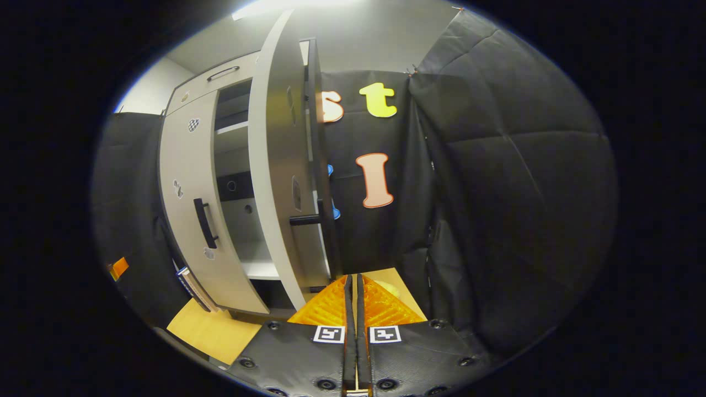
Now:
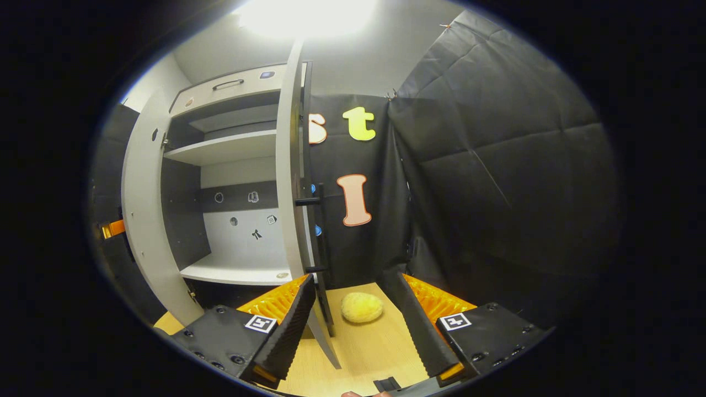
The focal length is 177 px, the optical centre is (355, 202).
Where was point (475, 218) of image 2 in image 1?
[503, 211]
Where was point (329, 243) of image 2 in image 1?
[347, 226]
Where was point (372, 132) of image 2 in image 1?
[392, 108]
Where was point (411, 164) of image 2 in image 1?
[437, 143]
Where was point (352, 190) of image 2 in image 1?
[373, 170]
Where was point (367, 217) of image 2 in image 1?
[389, 198]
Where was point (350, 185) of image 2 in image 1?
[370, 165]
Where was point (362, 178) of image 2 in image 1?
[383, 158]
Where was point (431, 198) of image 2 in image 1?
[457, 182]
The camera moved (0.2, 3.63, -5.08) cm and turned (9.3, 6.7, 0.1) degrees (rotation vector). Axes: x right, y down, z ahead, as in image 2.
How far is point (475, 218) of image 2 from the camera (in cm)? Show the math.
Same point in image 1: (503, 211)
Lens distortion: too large to triangulate
Estimated depth ≈ 47.9 cm
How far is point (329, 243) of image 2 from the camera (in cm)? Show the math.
Same point in image 1: (347, 226)
Lens distortion: too large to triangulate
Estimated depth ≈ 90.1 cm
